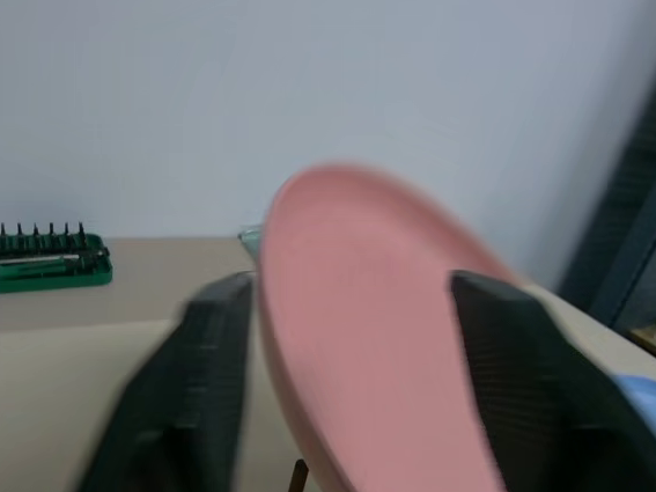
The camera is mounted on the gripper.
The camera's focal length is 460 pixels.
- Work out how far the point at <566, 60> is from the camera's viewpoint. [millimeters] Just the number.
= 830
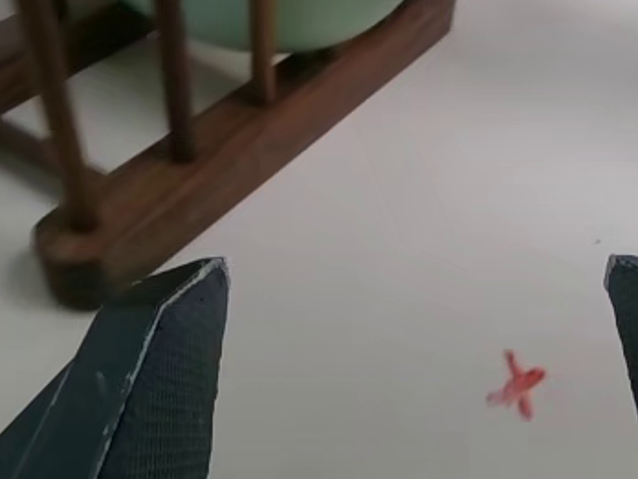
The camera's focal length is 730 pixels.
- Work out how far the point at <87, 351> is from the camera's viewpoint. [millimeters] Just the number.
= 75
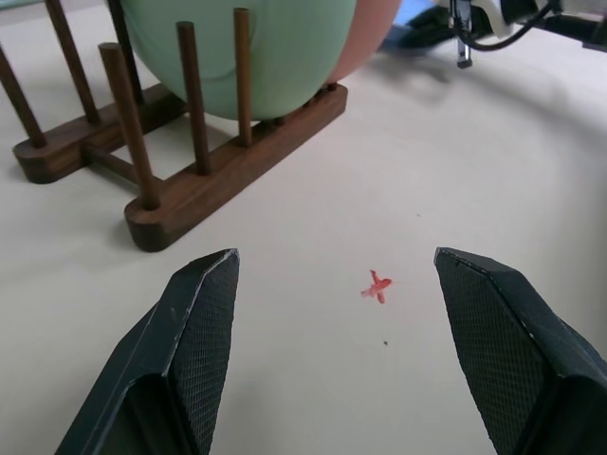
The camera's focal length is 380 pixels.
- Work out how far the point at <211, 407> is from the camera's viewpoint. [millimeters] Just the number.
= 76
